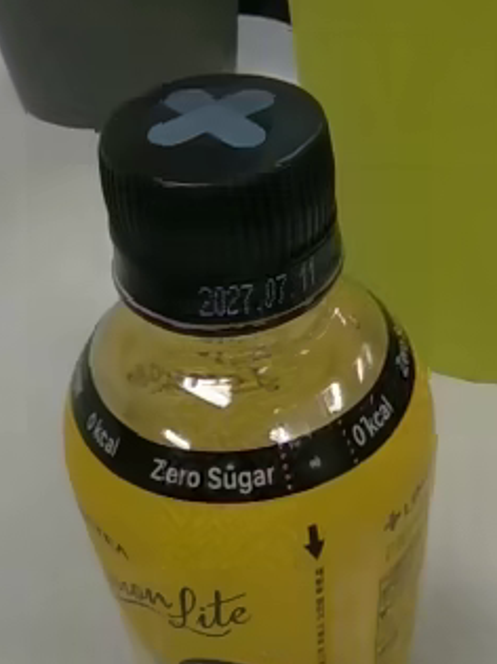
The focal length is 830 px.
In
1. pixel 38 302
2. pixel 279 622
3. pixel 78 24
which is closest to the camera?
pixel 279 622

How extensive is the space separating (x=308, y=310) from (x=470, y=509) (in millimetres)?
213

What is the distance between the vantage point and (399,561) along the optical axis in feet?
0.447

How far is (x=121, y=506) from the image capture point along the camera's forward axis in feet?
0.397

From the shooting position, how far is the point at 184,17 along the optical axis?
0.492 metres

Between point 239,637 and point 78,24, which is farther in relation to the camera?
point 78,24

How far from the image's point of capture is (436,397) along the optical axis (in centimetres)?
34.2

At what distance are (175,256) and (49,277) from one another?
33.4cm

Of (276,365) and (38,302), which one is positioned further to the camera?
(38,302)

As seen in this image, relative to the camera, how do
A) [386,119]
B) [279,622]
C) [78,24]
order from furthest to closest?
[78,24] > [386,119] > [279,622]

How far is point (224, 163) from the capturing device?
98 mm

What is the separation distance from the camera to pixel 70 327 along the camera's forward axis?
0.394m

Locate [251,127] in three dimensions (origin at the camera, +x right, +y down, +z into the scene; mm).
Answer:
(0, -26, 103)

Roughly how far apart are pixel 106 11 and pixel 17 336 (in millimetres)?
203

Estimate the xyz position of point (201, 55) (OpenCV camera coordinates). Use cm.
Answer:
(-3.0, -17.5, 51.8)

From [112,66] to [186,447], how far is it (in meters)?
0.428

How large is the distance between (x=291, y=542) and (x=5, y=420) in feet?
0.855

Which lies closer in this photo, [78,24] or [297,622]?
[297,622]

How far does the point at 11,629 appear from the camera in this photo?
283 mm

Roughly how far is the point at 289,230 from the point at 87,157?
16.87 inches

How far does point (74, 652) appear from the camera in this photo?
0.901ft

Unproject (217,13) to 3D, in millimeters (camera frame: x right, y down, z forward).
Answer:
(-19, -200, 514)

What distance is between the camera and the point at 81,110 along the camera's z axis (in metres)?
0.524
